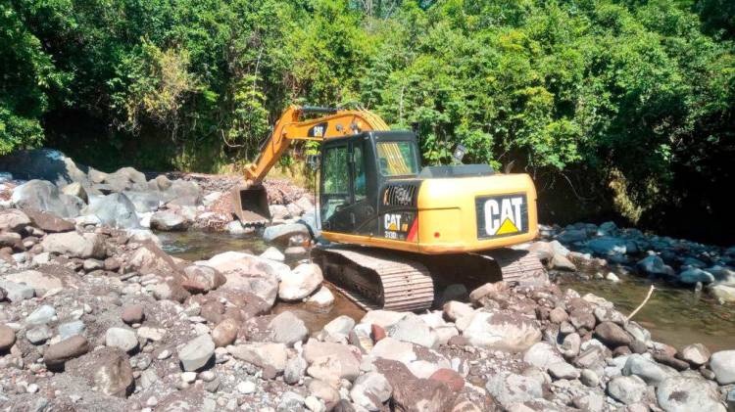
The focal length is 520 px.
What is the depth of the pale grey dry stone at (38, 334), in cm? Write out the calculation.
Endpoints: (25, 333), (52, 333)
Actual span ≈ 20.3 cm
Apparent span = 52 - 25 = 27 px
Distance = focal length * actual span / apparent span = 520 * 20.3 / 27 = 391.0 cm
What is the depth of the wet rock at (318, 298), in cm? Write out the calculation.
Endpoints: (307, 304), (327, 286)
Actual span ≈ 33.2 cm
Apparent span = sqrt((327 - 307)^2 + (304 - 286)^2) = 27 px
Distance = focal length * actual span / apparent span = 520 * 33.2 / 27 = 639.4 cm
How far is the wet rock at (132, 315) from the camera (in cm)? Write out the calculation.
Endpoints: (121, 314), (145, 314)
Actual span ≈ 20.4 cm
Apparent span = 145 - 121 = 24 px
Distance = focal length * actual span / apparent span = 520 * 20.4 / 24 = 442.0 cm
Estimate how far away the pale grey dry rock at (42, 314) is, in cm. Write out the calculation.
Endpoints: (27, 324), (53, 307)
Actual span ≈ 25.0 cm
Apparent span = sqrt((53 - 27)^2 + (324 - 307)^2) = 31 px
Distance = focal length * actual span / apparent span = 520 * 25.0 / 31 = 419.4 cm
